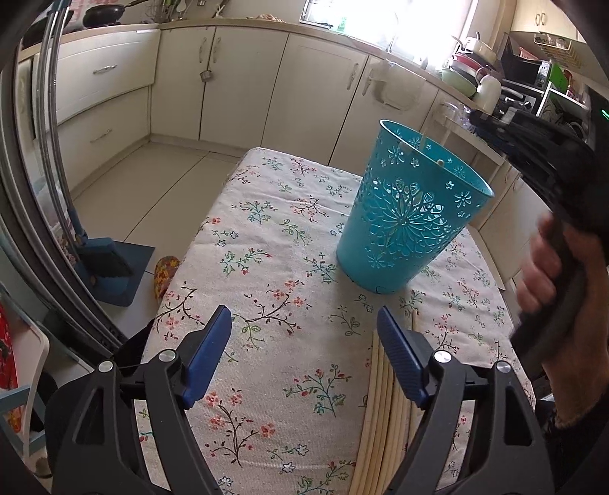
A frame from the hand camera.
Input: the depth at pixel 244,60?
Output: 81.0 cm.
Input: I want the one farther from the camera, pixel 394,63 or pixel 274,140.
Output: Pixel 274,140.
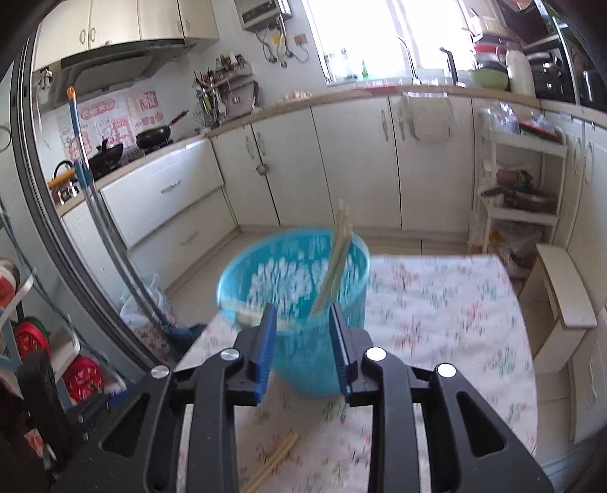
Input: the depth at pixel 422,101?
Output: 62.1 cm.
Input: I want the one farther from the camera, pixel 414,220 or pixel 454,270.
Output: Pixel 414,220.
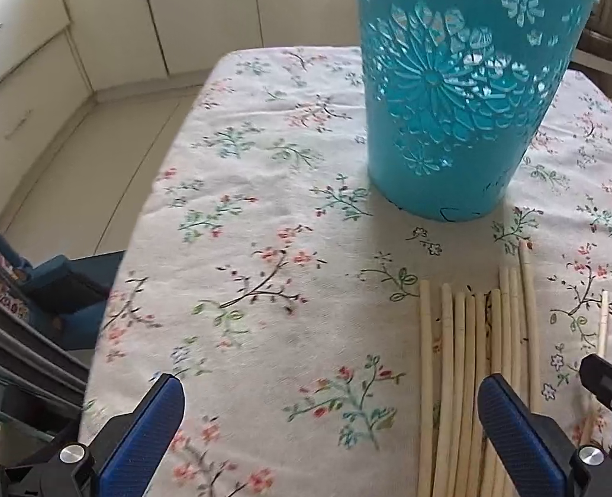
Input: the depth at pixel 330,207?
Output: 23.2 cm.
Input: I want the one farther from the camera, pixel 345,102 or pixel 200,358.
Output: Pixel 345,102.
